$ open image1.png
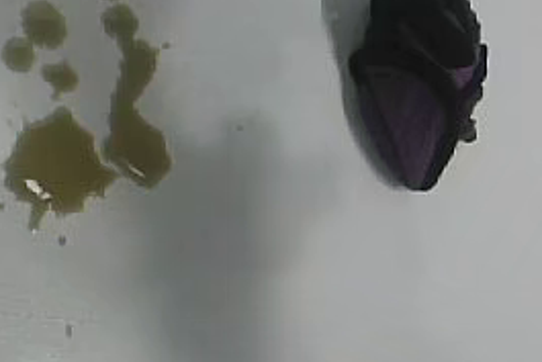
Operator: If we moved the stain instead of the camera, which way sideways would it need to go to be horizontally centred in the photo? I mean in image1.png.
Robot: Right.
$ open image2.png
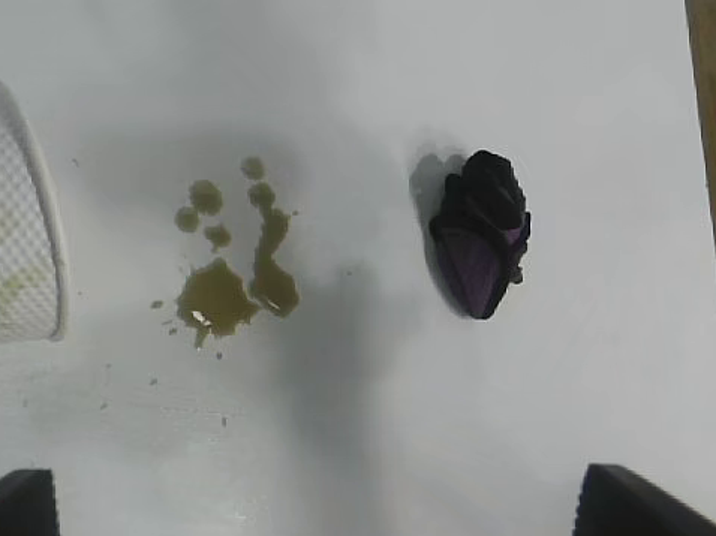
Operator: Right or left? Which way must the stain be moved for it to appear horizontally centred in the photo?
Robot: Right.
